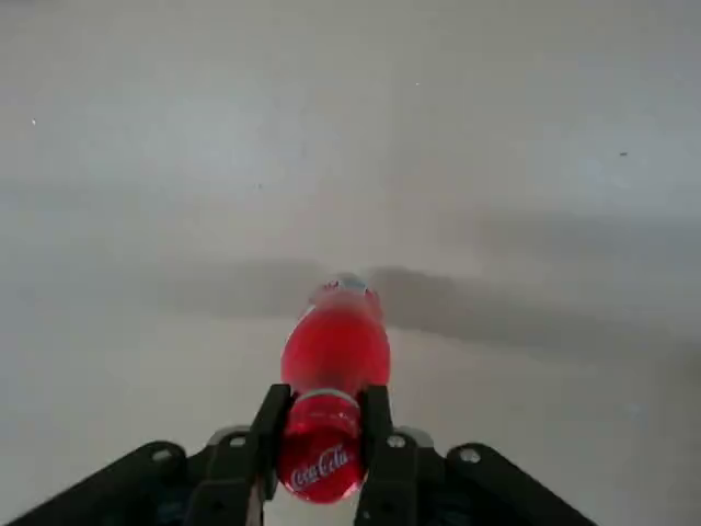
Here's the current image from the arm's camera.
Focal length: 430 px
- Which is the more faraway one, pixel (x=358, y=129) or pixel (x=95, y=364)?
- pixel (x=95, y=364)
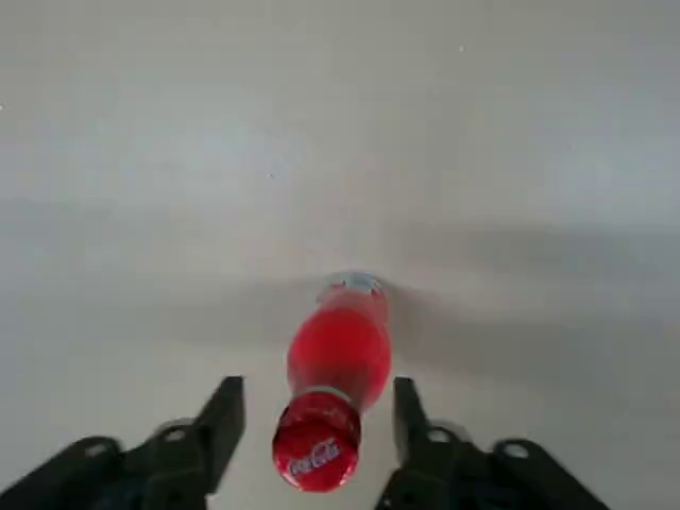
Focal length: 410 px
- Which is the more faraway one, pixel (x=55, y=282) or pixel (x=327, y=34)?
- pixel (x=55, y=282)
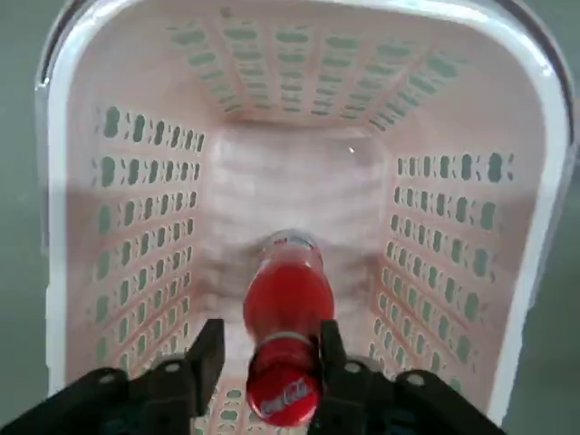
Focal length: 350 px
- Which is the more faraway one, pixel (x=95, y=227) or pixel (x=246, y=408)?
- pixel (x=246, y=408)
